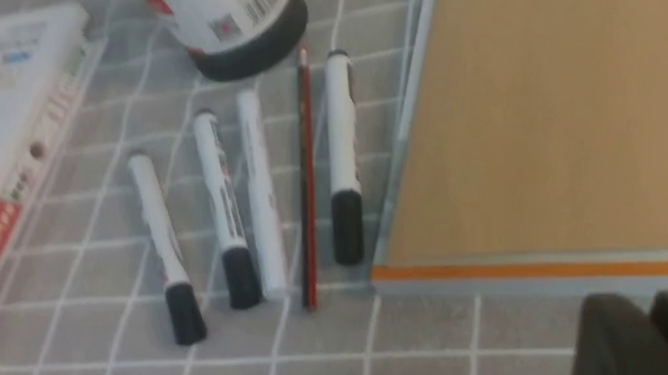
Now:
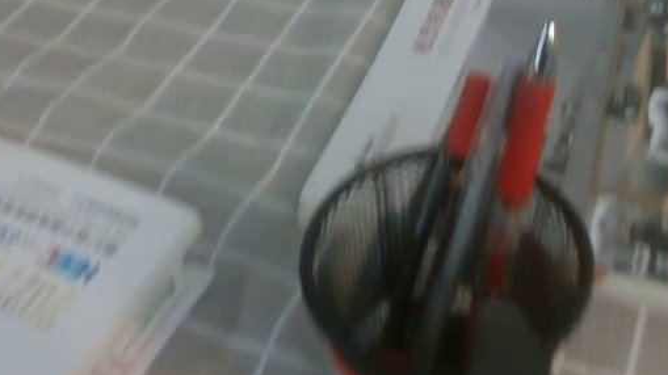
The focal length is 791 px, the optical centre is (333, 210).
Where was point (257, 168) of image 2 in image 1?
out of view
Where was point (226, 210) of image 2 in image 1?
[104, 6]
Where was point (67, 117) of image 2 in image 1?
out of view
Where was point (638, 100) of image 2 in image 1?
out of view
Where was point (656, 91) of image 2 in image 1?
out of view
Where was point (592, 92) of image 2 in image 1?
out of view
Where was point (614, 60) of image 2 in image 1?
out of view
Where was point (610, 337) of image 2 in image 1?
out of view
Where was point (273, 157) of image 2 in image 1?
out of view
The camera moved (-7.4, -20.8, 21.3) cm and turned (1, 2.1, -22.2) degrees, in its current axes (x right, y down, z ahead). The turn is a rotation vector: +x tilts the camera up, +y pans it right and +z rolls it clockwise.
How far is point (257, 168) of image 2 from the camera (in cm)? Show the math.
Match in image 1: out of view, so can't triangulate
Depth ~ 42.2 cm
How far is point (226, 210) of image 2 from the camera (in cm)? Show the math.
Match in image 1: (104, 6)
Lens distortion: small
With the camera's turn undone = (104, 6) rotated by (-1, -2.1, 22.2) degrees = (167, -59)
Parallax in y = -59 - 210 = -269 px
Pixels from centre = -59 - 210 = -269 px
Depth = (focal length * move down - pixels from centre * move ahead) / parallax = (791 * (-20.8) - (-269) * 21.3) / (-269) = (-16452.8 - (-5729.7)) / (-269) = -10723.1 / (-269) = 39.9 cm
